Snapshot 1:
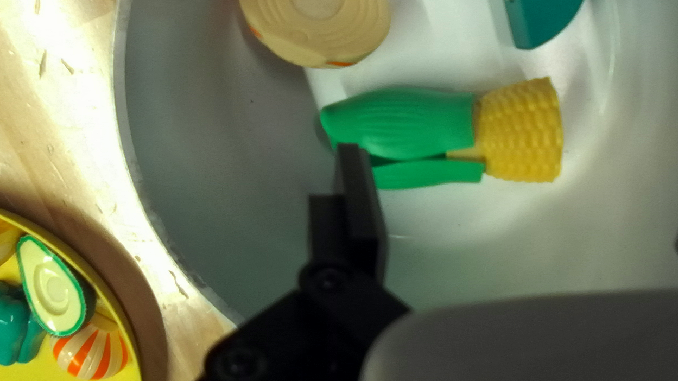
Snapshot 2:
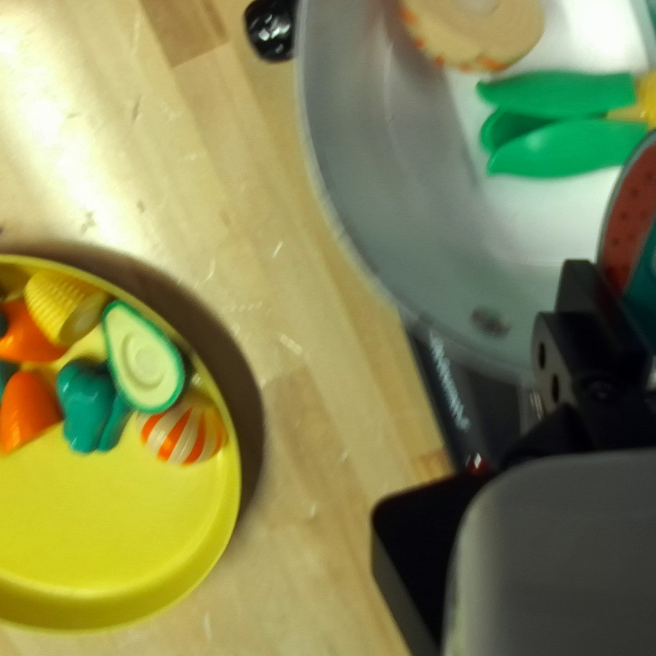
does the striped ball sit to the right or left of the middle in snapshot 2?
Left.
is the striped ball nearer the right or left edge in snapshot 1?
Left.
